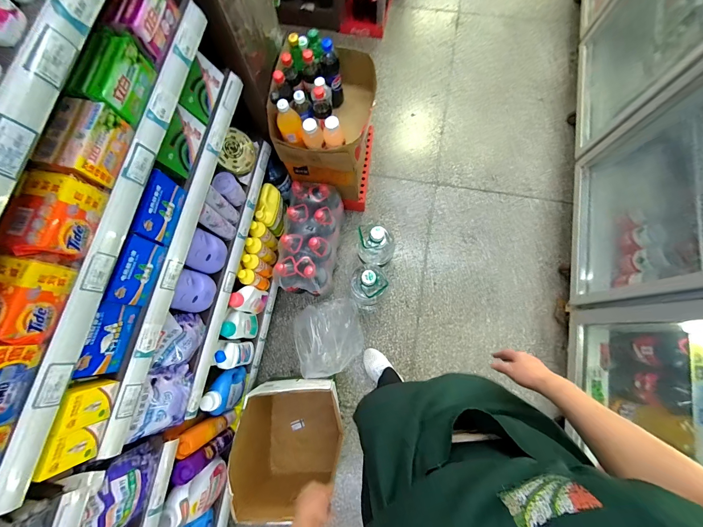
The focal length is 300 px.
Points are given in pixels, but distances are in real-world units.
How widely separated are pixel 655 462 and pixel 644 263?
3.326 ft

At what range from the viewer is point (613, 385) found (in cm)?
109.1

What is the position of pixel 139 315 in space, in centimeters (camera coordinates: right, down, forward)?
(-43.4, 10.7, 62.3)

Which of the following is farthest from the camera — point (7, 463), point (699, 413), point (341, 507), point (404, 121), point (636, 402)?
point (404, 121)

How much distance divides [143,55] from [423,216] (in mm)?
1154

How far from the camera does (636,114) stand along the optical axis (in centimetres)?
103.5

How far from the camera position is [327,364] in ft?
3.548

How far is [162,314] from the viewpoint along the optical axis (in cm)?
64.9

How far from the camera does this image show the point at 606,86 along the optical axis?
50.33 inches

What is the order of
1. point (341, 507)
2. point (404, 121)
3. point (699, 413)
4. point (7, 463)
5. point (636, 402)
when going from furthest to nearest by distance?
1. point (404, 121)
2. point (341, 507)
3. point (636, 402)
4. point (699, 413)
5. point (7, 463)

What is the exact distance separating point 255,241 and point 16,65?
0.722 m

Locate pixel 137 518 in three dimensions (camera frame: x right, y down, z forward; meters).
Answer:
(-0.506, 0.603, 0.718)

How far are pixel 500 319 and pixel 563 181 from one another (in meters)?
0.756

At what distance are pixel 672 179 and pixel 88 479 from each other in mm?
1706

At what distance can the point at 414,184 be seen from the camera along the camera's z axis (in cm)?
147.6

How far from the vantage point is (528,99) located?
1.559 m

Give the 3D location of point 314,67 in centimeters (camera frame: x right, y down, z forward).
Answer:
(-11.8, -62.2, 96.2)

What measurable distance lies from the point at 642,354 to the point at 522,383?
80.4cm

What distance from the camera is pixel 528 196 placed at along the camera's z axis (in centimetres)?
145.4

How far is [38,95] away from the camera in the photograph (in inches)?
14.22

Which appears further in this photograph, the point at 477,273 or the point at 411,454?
the point at 477,273

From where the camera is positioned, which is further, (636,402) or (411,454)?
(636,402)
